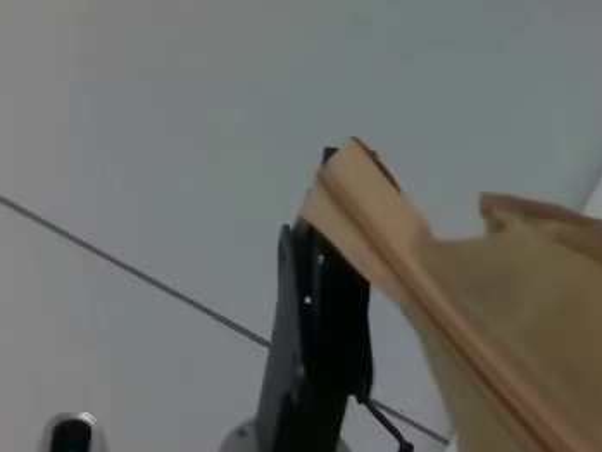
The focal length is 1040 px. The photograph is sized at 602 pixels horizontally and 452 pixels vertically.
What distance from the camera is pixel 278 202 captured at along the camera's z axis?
0.785 m

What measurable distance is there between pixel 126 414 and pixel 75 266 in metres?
0.113

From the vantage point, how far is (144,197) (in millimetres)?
771

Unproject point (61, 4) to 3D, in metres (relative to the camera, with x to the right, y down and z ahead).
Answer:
(-0.168, -0.157, 0.754)

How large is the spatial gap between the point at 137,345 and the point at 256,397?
0.095m

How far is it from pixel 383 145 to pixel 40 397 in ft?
0.997

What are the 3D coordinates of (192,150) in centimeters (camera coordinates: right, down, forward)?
(-7.9, -5.5, 77.4)

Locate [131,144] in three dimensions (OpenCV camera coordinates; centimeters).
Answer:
(-12.1, -5.9, 76.7)

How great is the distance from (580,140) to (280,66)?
0.247m

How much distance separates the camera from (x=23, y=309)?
2.504 feet

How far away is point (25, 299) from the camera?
76.3 cm

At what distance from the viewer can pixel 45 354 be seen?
767mm

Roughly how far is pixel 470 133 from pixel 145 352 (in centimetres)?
29.2

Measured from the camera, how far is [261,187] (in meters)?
0.783

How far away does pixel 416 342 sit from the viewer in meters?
0.816

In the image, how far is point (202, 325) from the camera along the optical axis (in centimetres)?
78.3

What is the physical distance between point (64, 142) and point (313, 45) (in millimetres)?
191

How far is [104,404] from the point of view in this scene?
77.6cm
